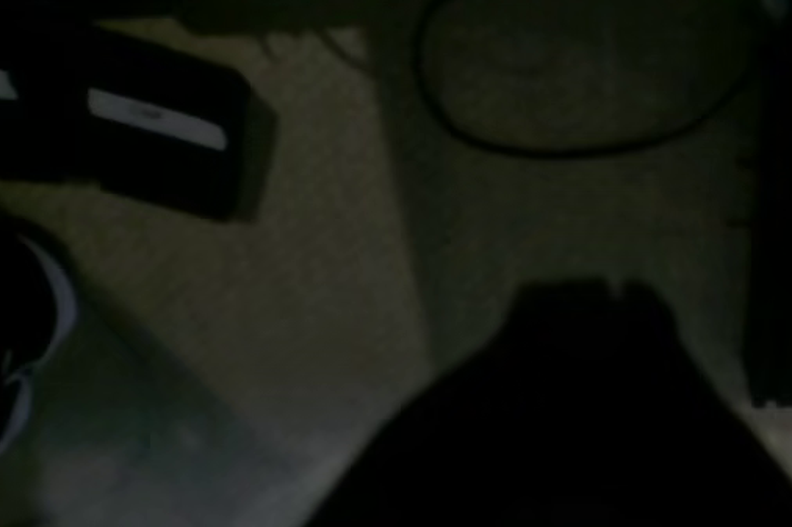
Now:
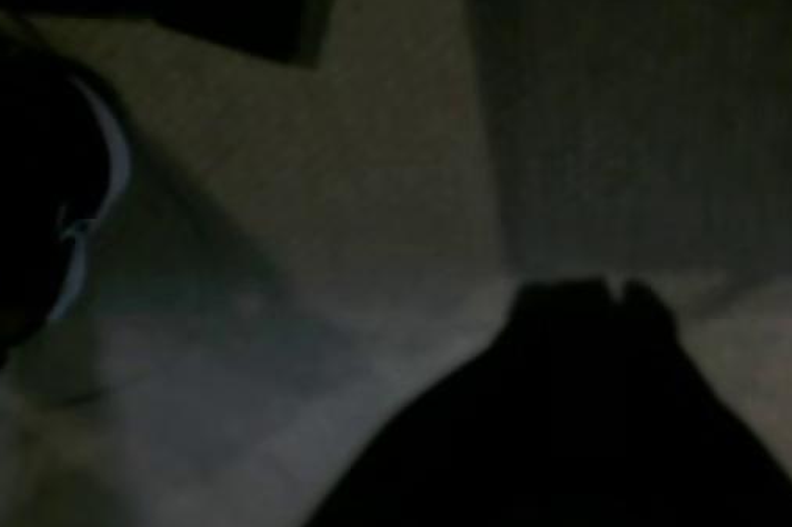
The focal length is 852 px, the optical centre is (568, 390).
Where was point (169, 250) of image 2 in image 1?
[113, 386]
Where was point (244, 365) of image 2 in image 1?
[186, 490]
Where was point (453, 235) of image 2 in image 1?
[385, 370]
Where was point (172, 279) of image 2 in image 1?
[116, 412]
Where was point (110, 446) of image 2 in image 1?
out of view
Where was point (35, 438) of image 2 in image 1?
out of view
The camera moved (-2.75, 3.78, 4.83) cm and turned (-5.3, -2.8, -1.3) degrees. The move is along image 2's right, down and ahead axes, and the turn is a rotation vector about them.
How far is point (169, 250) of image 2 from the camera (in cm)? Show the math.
Same point in image 1: (113, 386)
Lens distortion: small
Corrected for the turn = (113, 386) rotated by (5.3, 2.8, 1.3) degrees = (164, 298)
Shift in y = 298 - 250 = 48 px
Pixels from centre = 298 - 390 = -92 px
Depth = (focal length * move down - pixels from centre * move ahead) / shift = (852 * 3.78 - (-92) * 4.83) / 48 = (3220.56 - (-444.36)) / 48 = 3664.92 / 48 = 76.4 cm
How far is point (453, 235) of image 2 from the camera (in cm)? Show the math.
Same point in image 1: (385, 370)
Lens distortion: small
Corrected for the turn = (385, 370) rotated by (5.3, 2.8, 1.3) degrees = (428, 288)
Shift in y = 288 - 235 = 53 px
Pixels from centre = 288 - 390 = -102 px
Depth = (focal length * move down - pixels from centre * move ahead) / shift = (852 * 3.78 - (-102) * 4.83) / 53 = (3220.56 - (-492.66)) / 53 = 3713.22 / 53 = 70.1 cm
